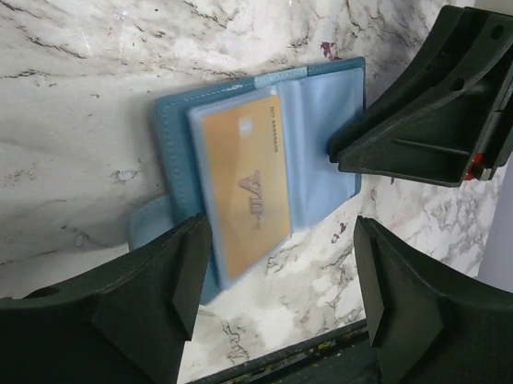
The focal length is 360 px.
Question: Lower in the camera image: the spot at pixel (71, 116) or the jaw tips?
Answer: the jaw tips

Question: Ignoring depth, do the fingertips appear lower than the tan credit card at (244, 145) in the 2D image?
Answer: yes

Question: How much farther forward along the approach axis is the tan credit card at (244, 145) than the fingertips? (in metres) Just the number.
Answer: 0.046

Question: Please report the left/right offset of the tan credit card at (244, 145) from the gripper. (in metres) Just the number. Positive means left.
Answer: 0.019

